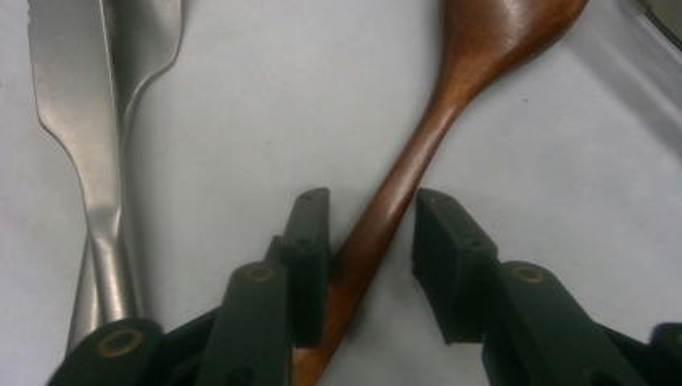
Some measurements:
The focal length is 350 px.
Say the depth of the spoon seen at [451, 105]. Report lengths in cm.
Depth: 10.4 cm.
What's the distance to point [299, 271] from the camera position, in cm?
I'd say 6.9 cm.
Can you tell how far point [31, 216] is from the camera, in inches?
Somewhere near 4.4 in.
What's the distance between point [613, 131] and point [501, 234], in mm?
Best guess: 48 mm.
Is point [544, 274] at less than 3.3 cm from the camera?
Nope
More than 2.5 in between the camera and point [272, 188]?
Yep
